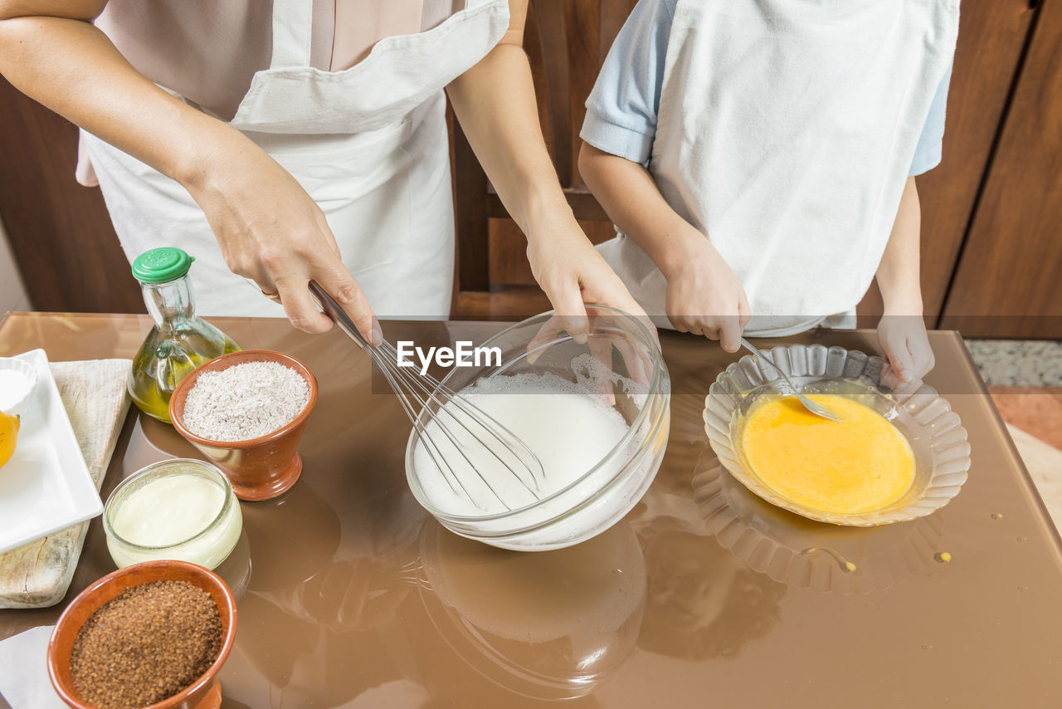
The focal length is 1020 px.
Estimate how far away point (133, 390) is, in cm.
88.2
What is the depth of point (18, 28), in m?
0.822
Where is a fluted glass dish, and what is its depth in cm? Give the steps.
Position in the image: (863, 387)
Opposite edges: (712, 385), (969, 462)
Span in pixels = √((969 - 712)² + (462 - 385)²) = 268 px
Real span ≈ 23.3 cm
Distance = focal length · real span / span in pixels = 1020 · 23.3 / 268 = 88.7 cm
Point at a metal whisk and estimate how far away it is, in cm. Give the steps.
Position in the image: (445, 419)
Opposite edges: (309, 287), (538, 497)
Span in pixels = √((538 - 309)² + (497 - 287)²) = 311 px
Real span ≈ 24.2 cm
Distance = focal length · real span / span in pixels = 1020 · 24.2 / 311 = 79.4 cm
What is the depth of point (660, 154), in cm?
108.8
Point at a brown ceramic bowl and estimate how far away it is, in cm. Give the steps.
Position in the image: (252, 454)
Opposite edges: (218, 357), (279, 495)
Span in pixels = √((279 - 218)² + (495 - 357)²) = 151 px
Real span ≈ 11.6 cm
Distance = focal length · real span / span in pixels = 1020 · 11.6 / 151 = 78.4 cm
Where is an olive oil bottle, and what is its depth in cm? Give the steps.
Position in the image: (170, 332)
Opposite edges: (166, 421), (174, 249)
Span in pixels = √((174 - 166)² + (421 - 249)²) = 172 px
Real span ≈ 14.6 cm
Distance = focal length · real span / span in pixels = 1020 · 14.6 / 172 = 86.6 cm
